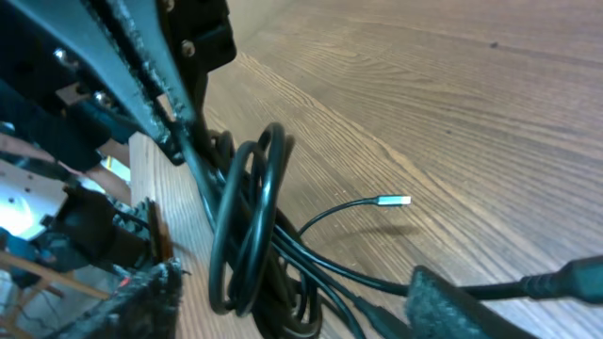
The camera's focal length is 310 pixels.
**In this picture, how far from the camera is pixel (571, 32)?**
37.1 centimeters

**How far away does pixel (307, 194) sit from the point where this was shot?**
41.8 centimeters

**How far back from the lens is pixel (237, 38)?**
92.9 centimeters

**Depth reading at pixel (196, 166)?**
9.0 centimeters

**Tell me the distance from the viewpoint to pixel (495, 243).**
27.1 centimeters

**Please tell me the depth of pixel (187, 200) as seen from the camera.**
55.4 centimeters

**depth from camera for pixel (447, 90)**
41.0 centimeters

